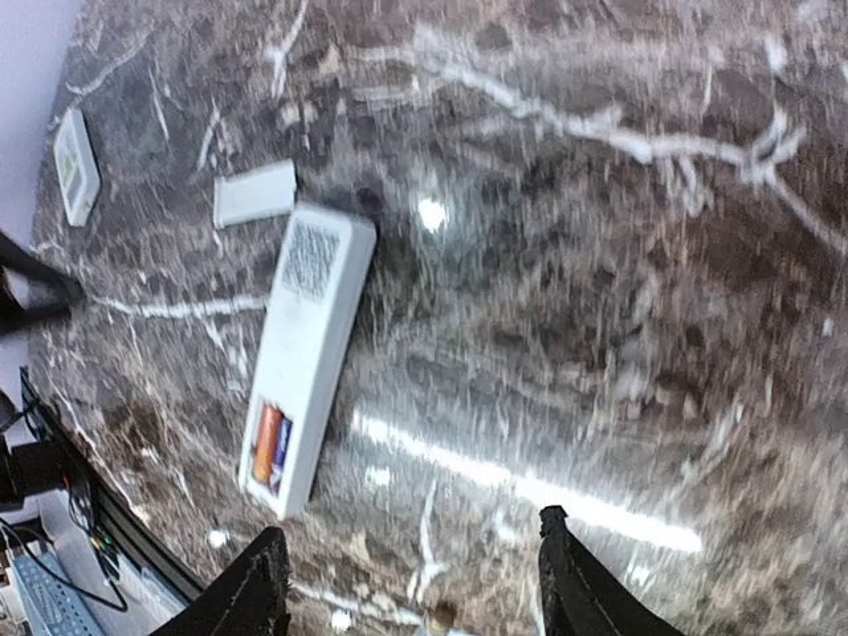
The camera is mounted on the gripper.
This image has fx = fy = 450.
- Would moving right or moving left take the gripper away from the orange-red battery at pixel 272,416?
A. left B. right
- B.
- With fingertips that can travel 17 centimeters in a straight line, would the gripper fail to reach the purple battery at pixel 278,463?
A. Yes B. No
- B.
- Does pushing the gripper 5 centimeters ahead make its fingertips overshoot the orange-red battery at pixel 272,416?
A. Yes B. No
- B.
